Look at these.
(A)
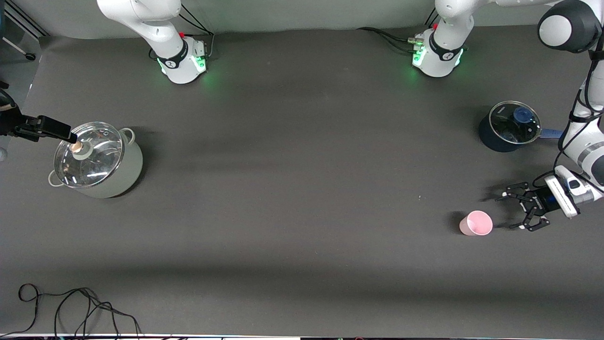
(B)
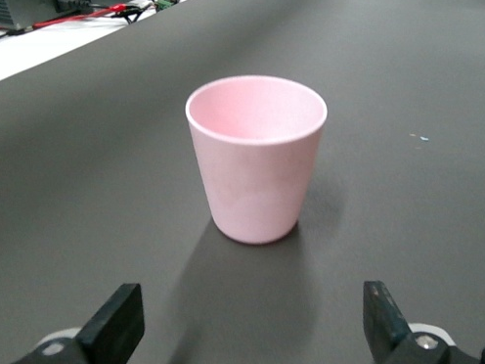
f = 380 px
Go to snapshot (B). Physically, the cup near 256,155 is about 10.2 cm in length.
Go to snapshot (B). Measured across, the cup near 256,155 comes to 6.6 cm.
